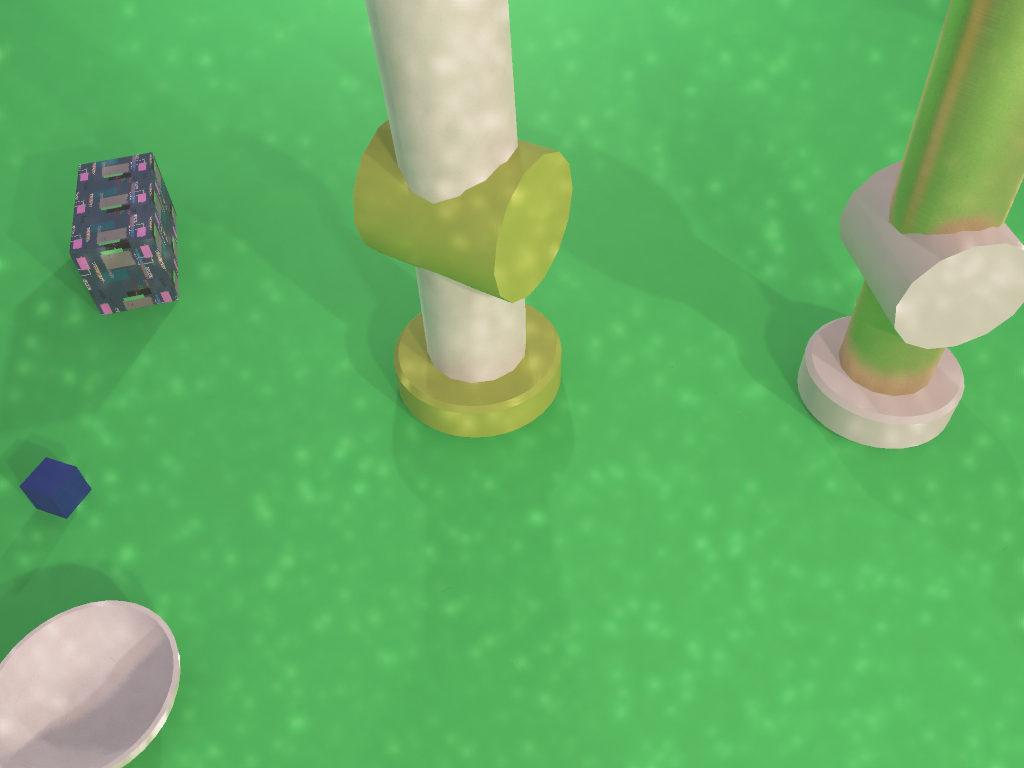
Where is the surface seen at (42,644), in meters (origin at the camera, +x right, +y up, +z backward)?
(-0.281, -0.156, -0.513)

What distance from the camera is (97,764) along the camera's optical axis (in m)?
0.482

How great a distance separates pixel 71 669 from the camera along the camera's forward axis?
1.709 ft

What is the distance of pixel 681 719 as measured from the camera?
496 millimetres

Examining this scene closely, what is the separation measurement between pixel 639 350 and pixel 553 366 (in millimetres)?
93

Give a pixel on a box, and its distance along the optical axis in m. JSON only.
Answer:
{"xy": [125, 234], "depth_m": 0.711}

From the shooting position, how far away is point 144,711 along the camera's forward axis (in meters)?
0.505

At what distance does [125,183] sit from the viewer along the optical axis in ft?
2.499

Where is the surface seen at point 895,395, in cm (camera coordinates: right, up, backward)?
(27.4, -0.8, -61.1)

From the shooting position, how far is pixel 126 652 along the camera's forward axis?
0.527m

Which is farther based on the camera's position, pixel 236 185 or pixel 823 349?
pixel 236 185

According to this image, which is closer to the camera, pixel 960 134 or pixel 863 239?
pixel 960 134

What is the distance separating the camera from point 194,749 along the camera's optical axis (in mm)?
493

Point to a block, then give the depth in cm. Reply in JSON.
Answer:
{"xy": [56, 487], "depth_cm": 59.0}

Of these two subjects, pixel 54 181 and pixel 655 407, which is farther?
pixel 54 181

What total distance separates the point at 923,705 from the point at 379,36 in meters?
0.483

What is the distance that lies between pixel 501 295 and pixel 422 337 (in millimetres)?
148

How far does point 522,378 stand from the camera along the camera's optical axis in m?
0.634

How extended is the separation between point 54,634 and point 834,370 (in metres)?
0.550
